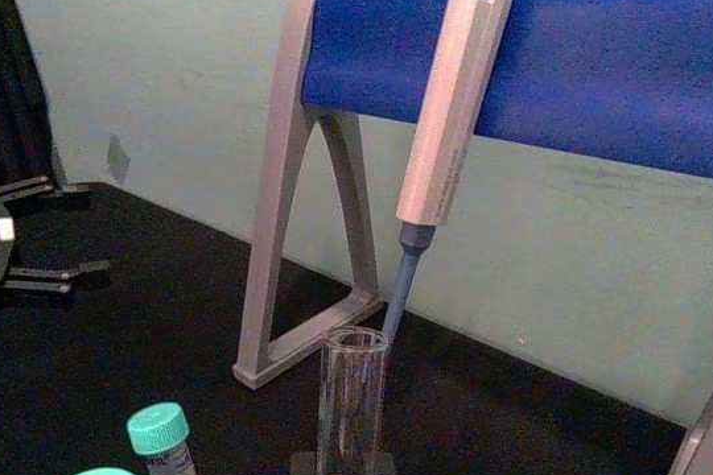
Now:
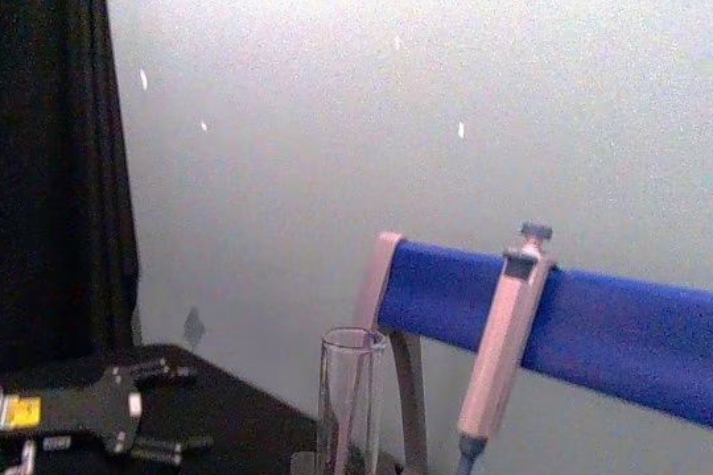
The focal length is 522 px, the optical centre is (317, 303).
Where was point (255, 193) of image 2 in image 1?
out of view
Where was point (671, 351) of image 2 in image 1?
[670, 81]
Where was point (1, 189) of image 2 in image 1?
out of view
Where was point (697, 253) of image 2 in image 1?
out of view
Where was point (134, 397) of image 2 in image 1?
[4, 222]
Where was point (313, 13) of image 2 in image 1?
out of view
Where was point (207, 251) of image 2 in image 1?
[115, 62]
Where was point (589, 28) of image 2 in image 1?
out of view
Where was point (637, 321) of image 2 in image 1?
[627, 45]
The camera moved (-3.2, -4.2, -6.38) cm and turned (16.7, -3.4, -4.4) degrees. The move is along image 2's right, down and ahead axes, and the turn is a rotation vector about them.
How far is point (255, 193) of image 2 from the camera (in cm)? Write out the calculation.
Match in image 1: out of view, so can't triangulate
Depth ~ 70.8 cm
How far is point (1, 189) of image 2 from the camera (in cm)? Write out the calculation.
Match in image 1: out of view, so can't triangulate
Depth ~ 87.6 cm
